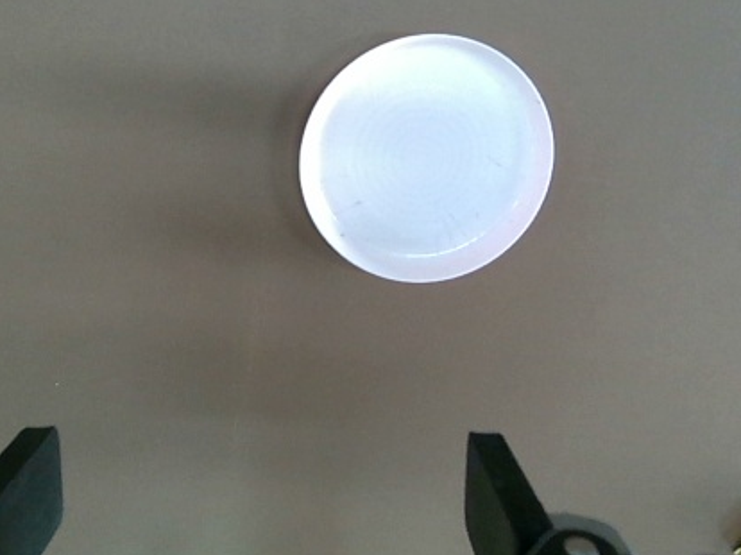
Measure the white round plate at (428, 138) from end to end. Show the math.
True size: about 18.5 cm
Endpoints: (299, 158), (552, 158)
Apparent size = 552 - 299 = 253 px
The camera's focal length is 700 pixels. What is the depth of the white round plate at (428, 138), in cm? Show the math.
Distance from the camera = focal length * true size / apparent size = 700 * 18.5 / 253 = 51.2 cm
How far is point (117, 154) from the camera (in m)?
0.50
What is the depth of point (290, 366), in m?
0.56
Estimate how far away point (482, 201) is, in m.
0.52
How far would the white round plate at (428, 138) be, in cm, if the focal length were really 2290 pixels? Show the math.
Distance from the camera = focal length * true size / apparent size = 2290 * 18.5 / 253 = 167.5 cm
